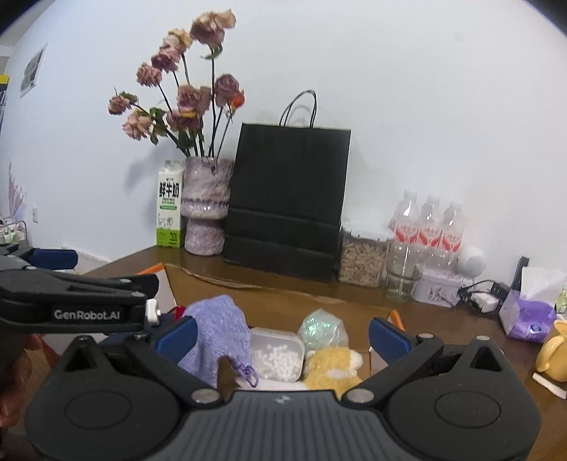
Between point (151, 145) and point (367, 361), the one more in the foreground is point (367, 361).
Of point (187, 206) and point (357, 325), the one with the larger depth is point (187, 206).
As the crow flies, point (367, 361) to point (374, 247) is 11.1 inches.
The estimated distance from point (151, 145) to point (117, 193) is 9.0 inches.
In camera coordinates, point (438, 249) has a depth of 21.2 inches.
Measured from the camera, point (374, 247) is 20.7 inches away.
The depth of point (117, 193) is 31.0 inches.
Straight-line distance, point (438, 249) to point (357, 325): 14.2 inches.
